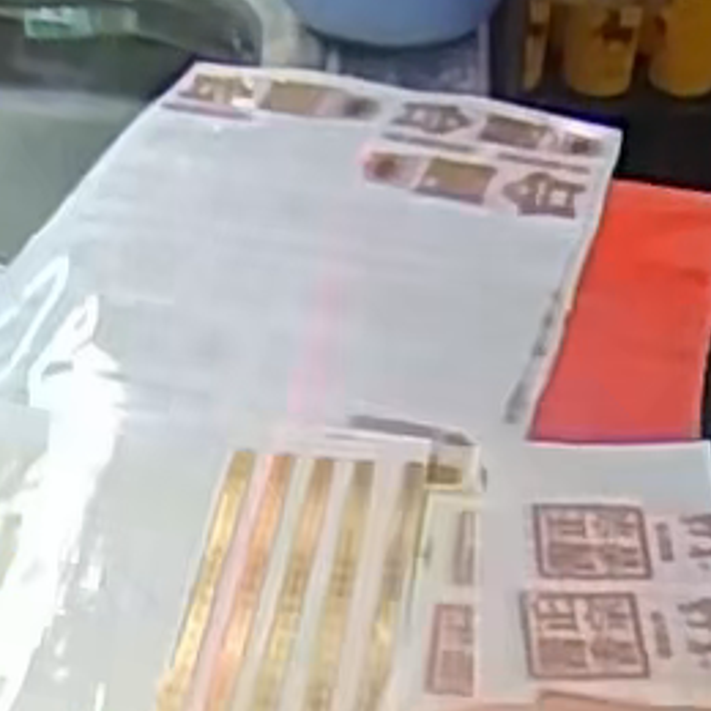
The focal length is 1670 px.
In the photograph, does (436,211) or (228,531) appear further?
(436,211)

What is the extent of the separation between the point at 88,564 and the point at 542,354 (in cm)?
18.5

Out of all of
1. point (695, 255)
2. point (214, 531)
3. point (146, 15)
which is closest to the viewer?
point (214, 531)

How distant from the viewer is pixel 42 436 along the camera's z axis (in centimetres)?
50.6

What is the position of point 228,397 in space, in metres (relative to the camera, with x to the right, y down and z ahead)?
(-0.041, 0.014, 0.536)

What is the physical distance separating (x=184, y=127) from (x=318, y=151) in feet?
0.198

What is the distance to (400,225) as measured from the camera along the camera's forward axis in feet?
2.065

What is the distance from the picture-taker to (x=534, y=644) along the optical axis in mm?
436

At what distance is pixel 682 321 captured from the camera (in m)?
0.578

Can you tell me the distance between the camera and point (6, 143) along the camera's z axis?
2.610 feet

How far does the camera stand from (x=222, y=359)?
1.807ft

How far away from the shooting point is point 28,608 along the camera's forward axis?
1.461 feet

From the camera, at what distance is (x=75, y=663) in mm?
430

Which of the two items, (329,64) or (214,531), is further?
(329,64)

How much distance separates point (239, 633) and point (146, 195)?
0.238m

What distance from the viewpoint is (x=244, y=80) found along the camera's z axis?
73.3cm

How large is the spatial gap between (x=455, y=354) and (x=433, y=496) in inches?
3.46

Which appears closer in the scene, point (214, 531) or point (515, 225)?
point (214, 531)

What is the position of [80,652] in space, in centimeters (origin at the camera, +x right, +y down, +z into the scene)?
(-7.2, 7.7, 43.2)

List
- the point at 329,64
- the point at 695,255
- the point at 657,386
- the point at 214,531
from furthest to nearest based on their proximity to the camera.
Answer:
the point at 329,64
the point at 695,255
the point at 657,386
the point at 214,531

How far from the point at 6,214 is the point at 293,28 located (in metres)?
0.158

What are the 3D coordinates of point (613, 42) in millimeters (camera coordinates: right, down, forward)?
(355, -431, 2301)

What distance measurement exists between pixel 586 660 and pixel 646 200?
0.262m
